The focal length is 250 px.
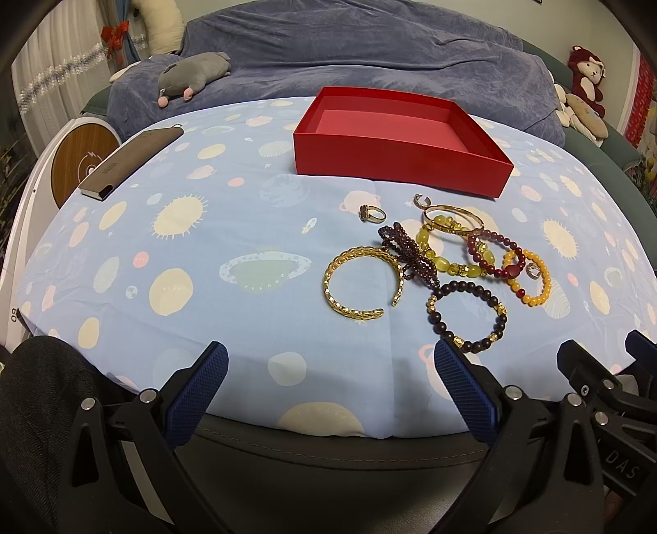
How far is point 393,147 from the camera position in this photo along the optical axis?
0.725 ft

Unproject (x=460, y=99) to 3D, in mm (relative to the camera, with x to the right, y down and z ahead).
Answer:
(525, -671, 749)

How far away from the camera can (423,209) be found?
0.230 meters

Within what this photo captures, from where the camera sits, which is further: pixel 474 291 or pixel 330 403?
pixel 474 291

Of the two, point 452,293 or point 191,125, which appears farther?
point 191,125

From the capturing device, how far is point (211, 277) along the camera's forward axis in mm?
189

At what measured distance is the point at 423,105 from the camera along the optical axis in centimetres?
36.6

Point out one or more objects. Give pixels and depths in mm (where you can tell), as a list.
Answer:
- dark bead bracelet (468,314)
- red box (394,144): 218 mm

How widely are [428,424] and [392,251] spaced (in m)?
0.133

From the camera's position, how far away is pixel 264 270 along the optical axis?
0.193 metres

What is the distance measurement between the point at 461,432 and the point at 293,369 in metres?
0.115

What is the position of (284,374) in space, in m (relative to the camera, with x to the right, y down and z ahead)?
(-0.028, 0.066, 0.144)

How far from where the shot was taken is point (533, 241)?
0.212 metres

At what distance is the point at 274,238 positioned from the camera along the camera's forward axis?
212 mm

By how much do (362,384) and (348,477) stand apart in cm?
5.8

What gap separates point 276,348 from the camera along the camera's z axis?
155 millimetres

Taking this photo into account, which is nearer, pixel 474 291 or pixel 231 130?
pixel 474 291

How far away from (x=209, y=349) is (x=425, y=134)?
0.405m
